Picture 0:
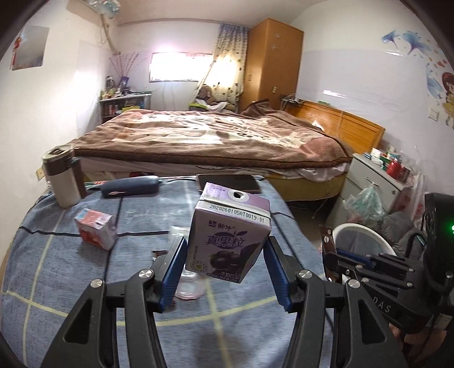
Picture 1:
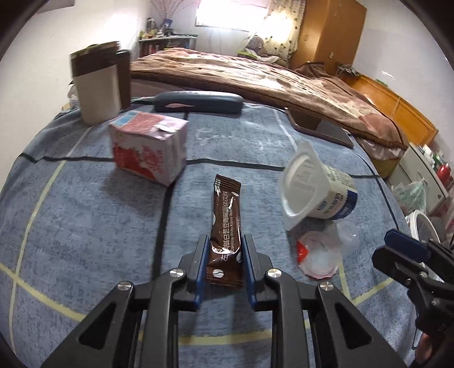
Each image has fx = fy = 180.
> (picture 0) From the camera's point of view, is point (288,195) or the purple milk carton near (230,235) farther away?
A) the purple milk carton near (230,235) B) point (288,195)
B
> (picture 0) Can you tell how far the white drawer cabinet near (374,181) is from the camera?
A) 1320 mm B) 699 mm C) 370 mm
B
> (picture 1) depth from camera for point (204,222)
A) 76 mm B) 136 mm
B
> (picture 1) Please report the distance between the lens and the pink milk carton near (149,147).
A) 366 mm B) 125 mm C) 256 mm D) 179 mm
B
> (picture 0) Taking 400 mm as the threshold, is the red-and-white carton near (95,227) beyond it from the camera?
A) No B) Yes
A
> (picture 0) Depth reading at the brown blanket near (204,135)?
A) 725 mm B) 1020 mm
B
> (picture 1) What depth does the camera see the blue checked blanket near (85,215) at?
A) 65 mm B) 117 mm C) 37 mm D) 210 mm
B
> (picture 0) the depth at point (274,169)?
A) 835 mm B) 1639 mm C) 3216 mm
A
